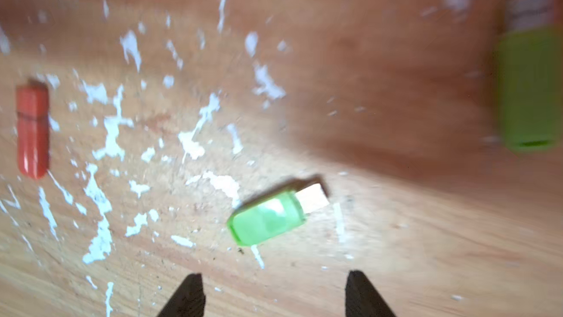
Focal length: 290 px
**Question:** How far to go forward till I'm level with the uncapped green usb drive @ x=268, y=218, in millimetres? Just the number.
**Answer:** 54

**Question:** Does the direction the gripper faces take it within 50 millimeters of the uncapped green usb drive @ x=268, y=218? Reply YES or NO.
**Answer:** YES.

